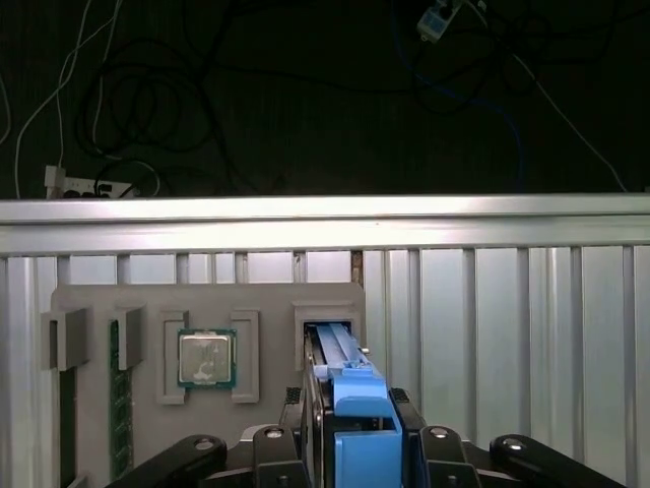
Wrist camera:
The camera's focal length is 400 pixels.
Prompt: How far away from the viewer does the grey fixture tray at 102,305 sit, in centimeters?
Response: approx. 26.2 centimeters

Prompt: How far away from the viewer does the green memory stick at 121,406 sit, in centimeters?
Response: approx. 24.6 centimeters

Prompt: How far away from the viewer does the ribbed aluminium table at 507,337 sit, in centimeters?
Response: approx. 28.5 centimeters

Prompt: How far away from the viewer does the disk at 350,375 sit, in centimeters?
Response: approx. 13.9 centimeters

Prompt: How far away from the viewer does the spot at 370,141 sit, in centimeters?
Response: approx. 111.0 centimeters

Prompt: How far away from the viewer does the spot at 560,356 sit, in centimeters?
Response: approx. 28.7 centimeters

